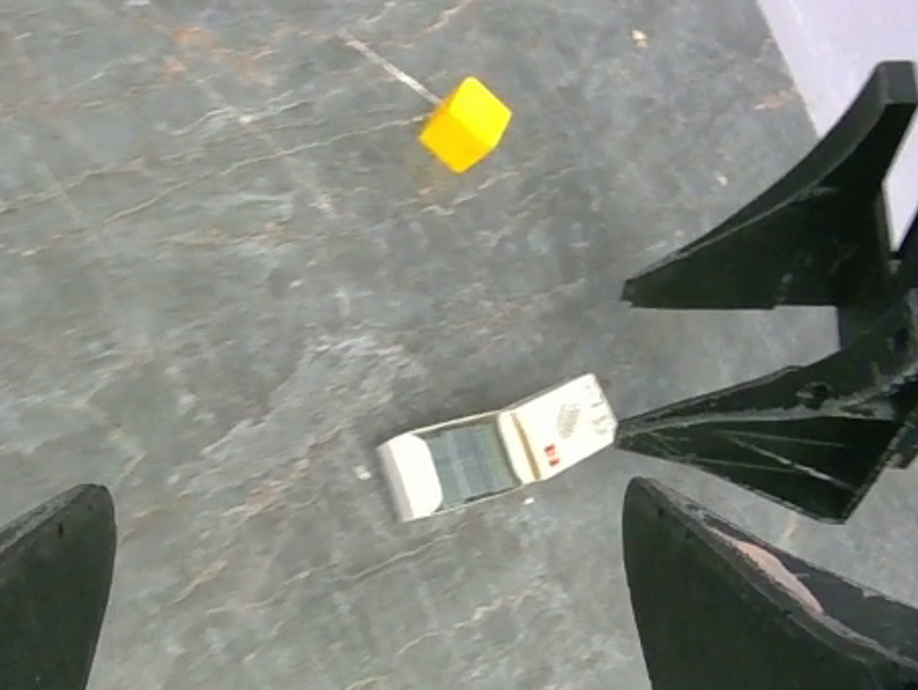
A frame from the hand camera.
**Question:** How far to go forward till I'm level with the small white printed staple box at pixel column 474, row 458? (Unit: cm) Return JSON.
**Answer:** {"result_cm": 11.2}

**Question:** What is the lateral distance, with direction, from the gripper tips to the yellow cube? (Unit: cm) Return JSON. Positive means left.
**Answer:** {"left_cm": -4.2}

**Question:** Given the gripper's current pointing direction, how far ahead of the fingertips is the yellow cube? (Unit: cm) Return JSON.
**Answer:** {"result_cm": 24.5}

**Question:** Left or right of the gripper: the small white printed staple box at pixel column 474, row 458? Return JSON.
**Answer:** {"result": "right"}

